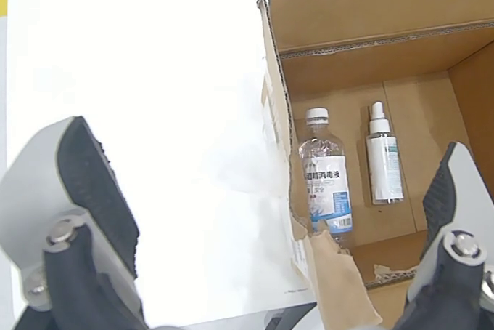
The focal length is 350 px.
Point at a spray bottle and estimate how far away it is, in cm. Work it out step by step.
Pixel: (384, 165)
Opposite edges: (377, 101), (388, 204)
Apparent size = √((388 - 377)² + (204 - 101)²) = 104 px
True size ≈ 14.0 cm
Distance from the camera = focal length × true size / apparent size = 350 × 14.0 / 104 = 47.1 cm
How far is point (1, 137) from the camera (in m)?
1.04
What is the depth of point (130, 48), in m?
0.50
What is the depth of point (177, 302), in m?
0.44
